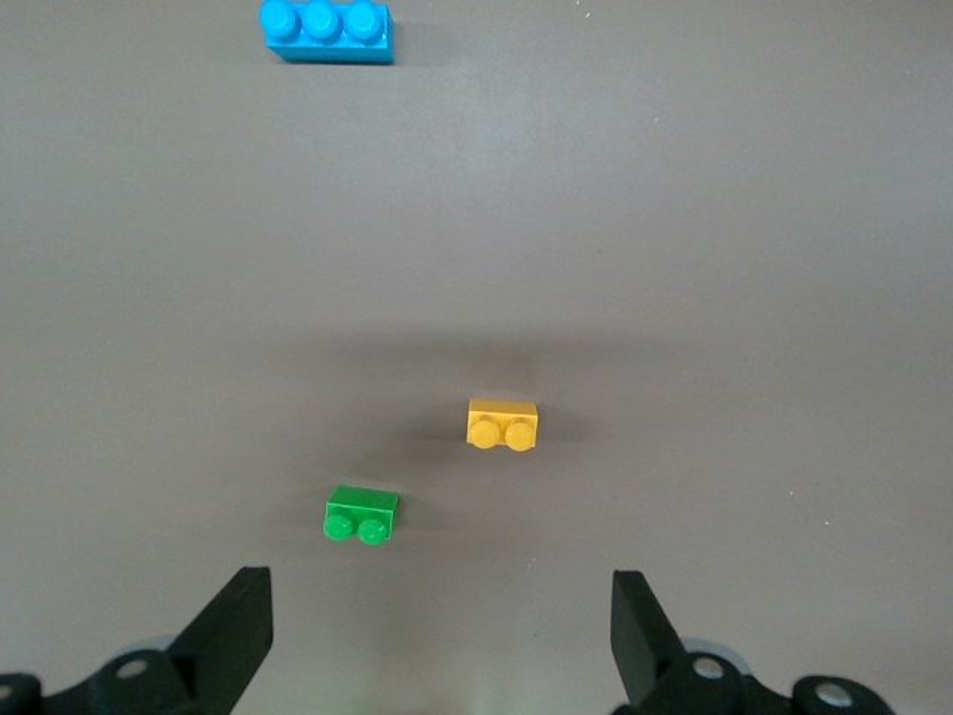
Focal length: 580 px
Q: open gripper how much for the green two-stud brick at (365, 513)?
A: About 2.5in.
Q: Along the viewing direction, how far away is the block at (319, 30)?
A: Roughly 17.0in from the viewpoint.
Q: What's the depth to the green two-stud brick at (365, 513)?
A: The camera is 21.1in from the green two-stud brick at (365, 513).
